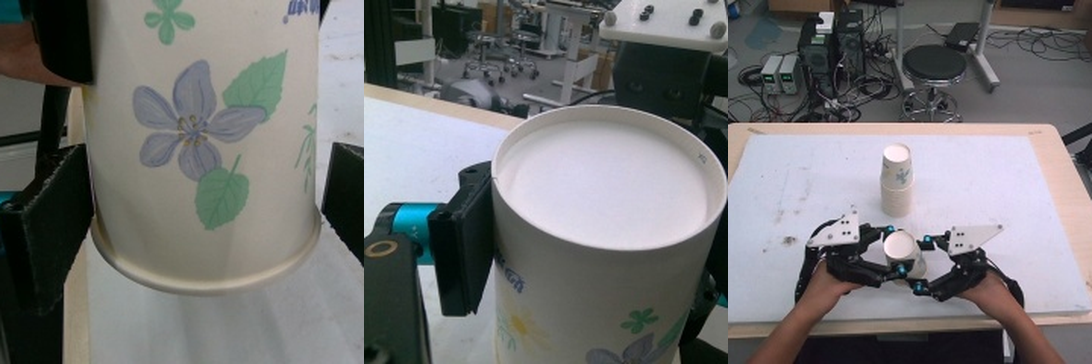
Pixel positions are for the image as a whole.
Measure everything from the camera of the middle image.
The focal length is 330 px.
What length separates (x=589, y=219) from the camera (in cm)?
8.1

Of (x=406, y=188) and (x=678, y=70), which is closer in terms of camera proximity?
(x=678, y=70)

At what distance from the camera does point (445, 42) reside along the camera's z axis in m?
3.809

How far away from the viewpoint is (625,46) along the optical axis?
149 mm

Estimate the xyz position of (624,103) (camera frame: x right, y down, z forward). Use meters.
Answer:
(0.041, -0.041, 0.169)

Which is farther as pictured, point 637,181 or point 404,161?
point 404,161

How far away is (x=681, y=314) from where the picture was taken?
87 mm

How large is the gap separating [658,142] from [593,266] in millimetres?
56

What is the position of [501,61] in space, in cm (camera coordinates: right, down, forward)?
(-53.9, -146.6, 403.1)

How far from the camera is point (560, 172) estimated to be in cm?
9.4

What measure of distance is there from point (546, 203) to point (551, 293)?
0.022 metres

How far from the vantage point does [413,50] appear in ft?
7.901

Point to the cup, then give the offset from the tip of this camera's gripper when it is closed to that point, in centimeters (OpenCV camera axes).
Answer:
(607,228), offset (-0.1, 0.4, -3.5)

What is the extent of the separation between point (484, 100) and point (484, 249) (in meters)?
1.991

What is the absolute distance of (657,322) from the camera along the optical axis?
0.266ft

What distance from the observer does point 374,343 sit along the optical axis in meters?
0.048

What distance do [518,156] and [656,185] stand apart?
0.133 ft

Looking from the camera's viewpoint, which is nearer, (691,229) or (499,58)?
(691,229)
